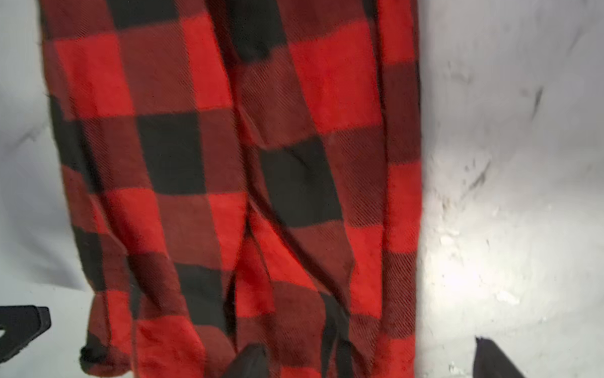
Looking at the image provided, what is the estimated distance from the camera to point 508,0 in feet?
0.387

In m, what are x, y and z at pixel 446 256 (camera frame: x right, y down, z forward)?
(0.069, 0.030, 0.154)

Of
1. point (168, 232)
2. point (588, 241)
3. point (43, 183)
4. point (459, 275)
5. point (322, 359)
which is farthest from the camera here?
point (43, 183)

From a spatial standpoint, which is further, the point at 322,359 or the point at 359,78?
the point at 322,359

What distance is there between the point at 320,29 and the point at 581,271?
14.7cm

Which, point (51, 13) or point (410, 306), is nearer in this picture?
point (410, 306)

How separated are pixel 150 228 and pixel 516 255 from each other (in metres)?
0.187

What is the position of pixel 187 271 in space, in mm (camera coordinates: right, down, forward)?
(-58, 40, 198)

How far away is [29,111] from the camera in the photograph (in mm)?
282

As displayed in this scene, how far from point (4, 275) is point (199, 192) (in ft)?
0.910

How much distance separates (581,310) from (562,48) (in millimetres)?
104

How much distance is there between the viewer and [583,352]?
13.3 cm

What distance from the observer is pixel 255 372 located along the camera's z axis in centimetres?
9.2

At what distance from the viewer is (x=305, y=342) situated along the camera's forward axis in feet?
0.600

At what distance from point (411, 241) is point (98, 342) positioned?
0.779ft

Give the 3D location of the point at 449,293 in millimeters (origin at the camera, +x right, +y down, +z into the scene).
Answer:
(72, 48, 158)

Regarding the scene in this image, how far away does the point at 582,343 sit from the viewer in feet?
0.436

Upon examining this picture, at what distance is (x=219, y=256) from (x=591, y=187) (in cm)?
17.3

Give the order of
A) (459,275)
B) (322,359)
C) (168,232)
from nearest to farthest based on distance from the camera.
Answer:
1. (459,275)
2. (322,359)
3. (168,232)

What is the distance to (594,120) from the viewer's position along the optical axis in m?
0.112

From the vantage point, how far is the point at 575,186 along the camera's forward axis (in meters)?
0.121

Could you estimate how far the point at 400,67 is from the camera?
5.27 inches

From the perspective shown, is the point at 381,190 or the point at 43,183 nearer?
the point at 381,190
